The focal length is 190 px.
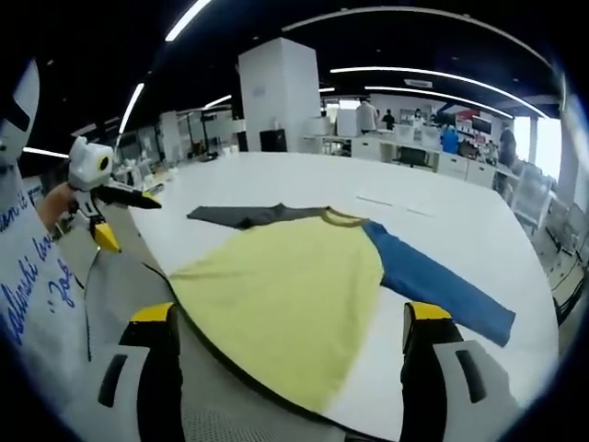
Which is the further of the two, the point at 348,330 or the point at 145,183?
the point at 145,183

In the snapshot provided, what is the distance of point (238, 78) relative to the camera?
299.8cm

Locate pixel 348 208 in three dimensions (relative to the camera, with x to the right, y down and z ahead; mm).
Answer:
(171, -39, 566)

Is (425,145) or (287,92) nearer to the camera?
(425,145)

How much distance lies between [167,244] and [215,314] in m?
0.306

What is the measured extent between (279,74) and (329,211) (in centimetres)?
298.1

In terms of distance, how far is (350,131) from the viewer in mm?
2340

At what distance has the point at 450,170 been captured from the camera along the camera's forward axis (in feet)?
5.430

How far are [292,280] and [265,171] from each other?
77.8 centimetres

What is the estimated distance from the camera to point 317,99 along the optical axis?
10.155 ft

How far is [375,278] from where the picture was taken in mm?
310

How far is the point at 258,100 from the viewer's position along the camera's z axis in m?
2.886

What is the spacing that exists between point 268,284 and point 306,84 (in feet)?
11.512

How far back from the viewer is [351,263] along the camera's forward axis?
1.157 ft

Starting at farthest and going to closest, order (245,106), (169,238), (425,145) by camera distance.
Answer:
1. (245,106)
2. (425,145)
3. (169,238)

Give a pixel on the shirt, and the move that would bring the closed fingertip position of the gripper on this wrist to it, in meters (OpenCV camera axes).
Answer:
(285, 285), offset (-0.020, 0.056, 0.196)

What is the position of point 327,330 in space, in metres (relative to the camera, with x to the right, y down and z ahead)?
(0.051, 0.152, 0.240)

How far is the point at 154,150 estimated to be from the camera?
4736 millimetres
